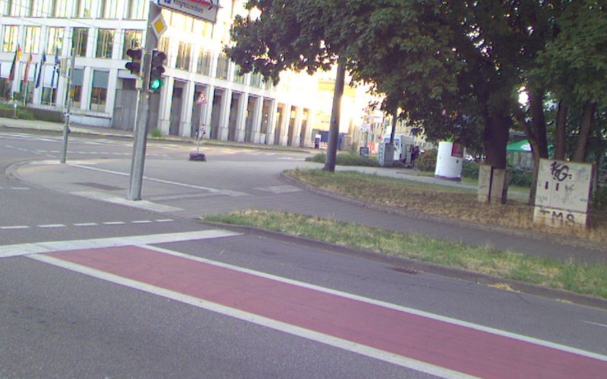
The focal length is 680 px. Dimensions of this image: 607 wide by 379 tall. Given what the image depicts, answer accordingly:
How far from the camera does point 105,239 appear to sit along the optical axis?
9.39 metres

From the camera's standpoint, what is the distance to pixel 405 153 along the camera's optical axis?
54.5 m

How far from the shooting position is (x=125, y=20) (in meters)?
68.1

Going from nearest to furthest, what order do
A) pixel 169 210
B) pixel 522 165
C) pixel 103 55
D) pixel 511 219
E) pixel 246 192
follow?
pixel 169 210
pixel 511 219
pixel 246 192
pixel 522 165
pixel 103 55

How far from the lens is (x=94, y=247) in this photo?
8.62 metres

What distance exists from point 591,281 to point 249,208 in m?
7.02

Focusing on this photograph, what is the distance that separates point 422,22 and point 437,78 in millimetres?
1287

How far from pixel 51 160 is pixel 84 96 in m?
52.2

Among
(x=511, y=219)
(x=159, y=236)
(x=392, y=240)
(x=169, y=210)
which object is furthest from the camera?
(x=511, y=219)

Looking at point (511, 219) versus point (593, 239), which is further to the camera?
point (511, 219)

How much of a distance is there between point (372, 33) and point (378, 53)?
0.59 meters

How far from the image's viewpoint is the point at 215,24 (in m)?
15.3

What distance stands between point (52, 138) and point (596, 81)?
24224mm

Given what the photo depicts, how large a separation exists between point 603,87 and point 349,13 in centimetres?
521

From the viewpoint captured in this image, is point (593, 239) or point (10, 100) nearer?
point (593, 239)

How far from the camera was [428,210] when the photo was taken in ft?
58.0

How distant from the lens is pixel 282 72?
18.5 meters

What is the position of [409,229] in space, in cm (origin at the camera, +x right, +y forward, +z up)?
(225, 1482, -82)

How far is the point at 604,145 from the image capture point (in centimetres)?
3707

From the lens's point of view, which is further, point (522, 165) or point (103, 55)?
point (103, 55)

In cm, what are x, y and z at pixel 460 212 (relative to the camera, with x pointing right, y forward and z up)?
(392, 1750, -54)

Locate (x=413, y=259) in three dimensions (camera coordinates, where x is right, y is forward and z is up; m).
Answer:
(1.71, 10.92, -1.06)

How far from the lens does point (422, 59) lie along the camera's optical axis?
14507 mm
